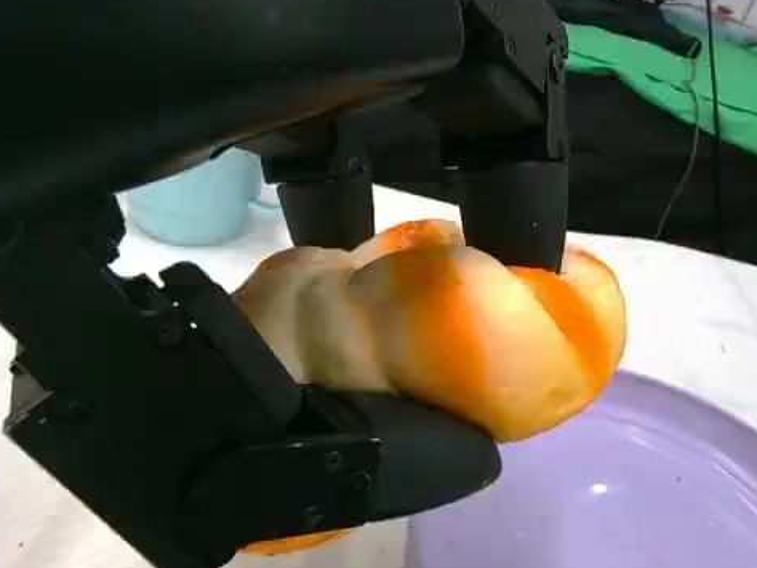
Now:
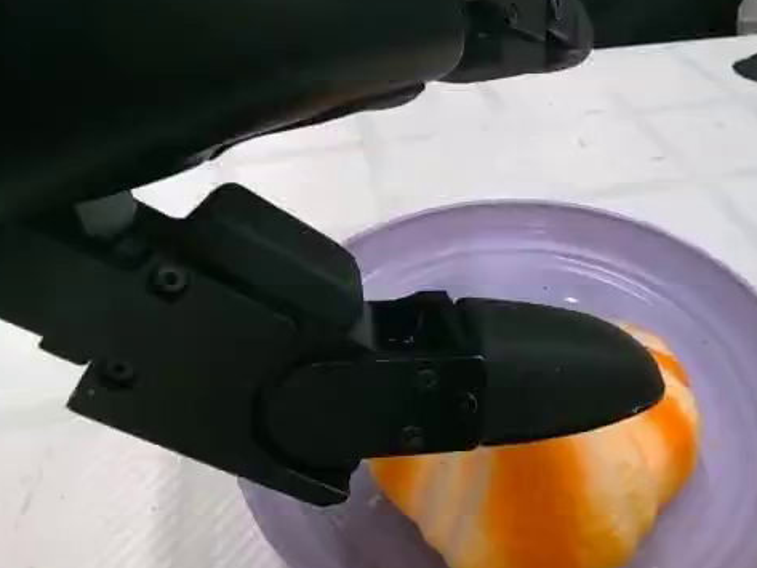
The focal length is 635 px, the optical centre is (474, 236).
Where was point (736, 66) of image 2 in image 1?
out of view
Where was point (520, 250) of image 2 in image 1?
[663, 434]
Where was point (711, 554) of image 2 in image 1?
out of view
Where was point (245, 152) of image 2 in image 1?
hidden
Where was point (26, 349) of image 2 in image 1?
hidden
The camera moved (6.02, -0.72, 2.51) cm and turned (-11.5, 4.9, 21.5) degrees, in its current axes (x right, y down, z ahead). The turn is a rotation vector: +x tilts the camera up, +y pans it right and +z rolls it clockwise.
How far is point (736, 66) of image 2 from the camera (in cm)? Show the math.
Same point in image 1: out of view, so can't triangulate
Estimated depth ≈ 51.4 cm
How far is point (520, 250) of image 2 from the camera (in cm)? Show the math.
Same point in image 1: (663, 434)
Lens distortion: small
Without the rotation = (663, 434) rotated by (11.5, -4.9, -21.5) degrees = (634, 233)
Shift in x = 634 - 520 = 114 px
Pixels from centre = 634 - 474 = 160 px
Depth = (focal length · move right - pixels from centre · move ahead) / shift = (635 · 6.02 - 160 · 2.51) / 114 = (3822.7 - 401.6) / 114 = 3421.1 / 114 = 30.0 cm
